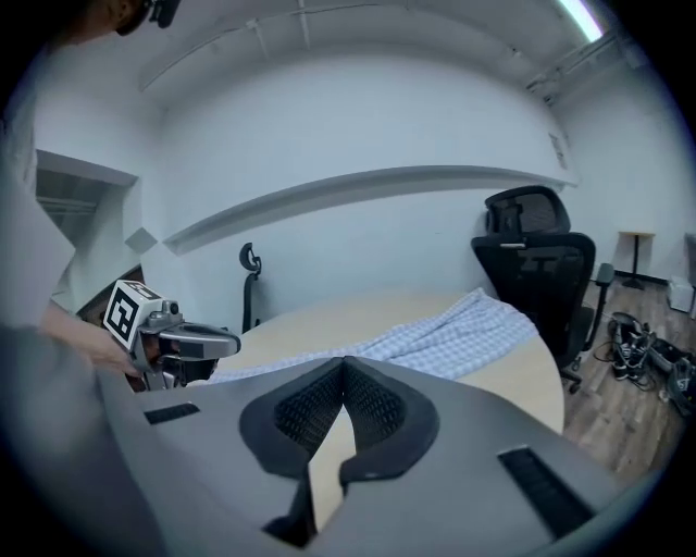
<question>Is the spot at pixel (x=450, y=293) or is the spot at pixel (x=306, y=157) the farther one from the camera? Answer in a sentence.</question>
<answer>The more distant is the spot at pixel (x=306, y=157).</answer>
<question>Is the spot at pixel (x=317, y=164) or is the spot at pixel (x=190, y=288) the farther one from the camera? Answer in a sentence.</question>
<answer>The more distant is the spot at pixel (x=190, y=288).</answer>
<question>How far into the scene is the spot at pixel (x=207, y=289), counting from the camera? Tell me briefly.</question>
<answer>Roughly 1.189 metres.</answer>
